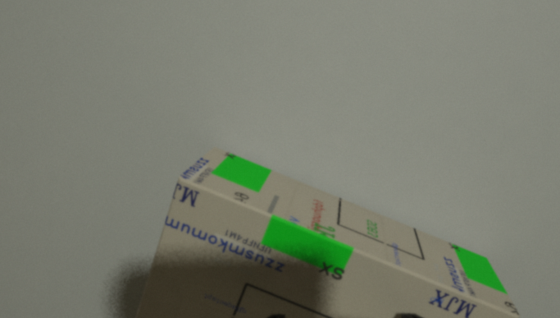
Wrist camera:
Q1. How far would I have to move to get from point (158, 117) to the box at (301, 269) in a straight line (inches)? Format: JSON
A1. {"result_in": 3.3}

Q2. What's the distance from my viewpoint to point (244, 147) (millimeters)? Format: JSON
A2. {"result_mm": 174}

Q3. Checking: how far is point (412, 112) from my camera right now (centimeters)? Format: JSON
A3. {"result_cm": 16.0}

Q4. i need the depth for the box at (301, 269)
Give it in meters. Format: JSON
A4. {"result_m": 0.142}

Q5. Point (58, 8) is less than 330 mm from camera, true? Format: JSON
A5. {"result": true}

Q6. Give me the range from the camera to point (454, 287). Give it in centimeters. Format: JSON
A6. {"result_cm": 13.7}

